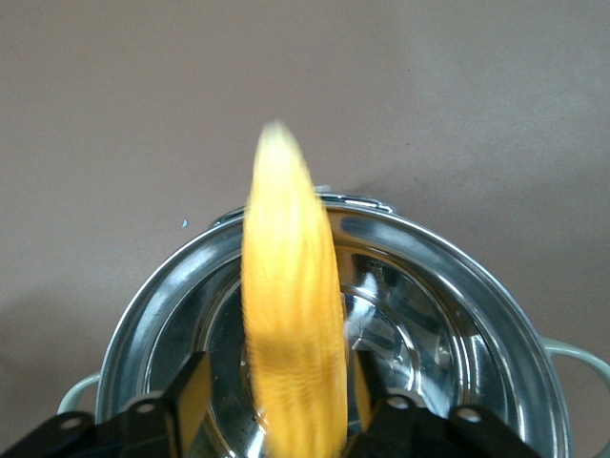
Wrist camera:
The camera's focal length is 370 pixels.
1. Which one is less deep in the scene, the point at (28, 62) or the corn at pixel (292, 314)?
The corn at pixel (292, 314)
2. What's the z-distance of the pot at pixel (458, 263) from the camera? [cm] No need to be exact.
18 cm
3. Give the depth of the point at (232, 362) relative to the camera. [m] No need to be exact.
0.25 m
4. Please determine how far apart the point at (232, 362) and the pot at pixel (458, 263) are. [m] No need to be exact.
0.16 m
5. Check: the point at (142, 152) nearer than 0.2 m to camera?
No
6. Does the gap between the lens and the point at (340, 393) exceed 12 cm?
Yes
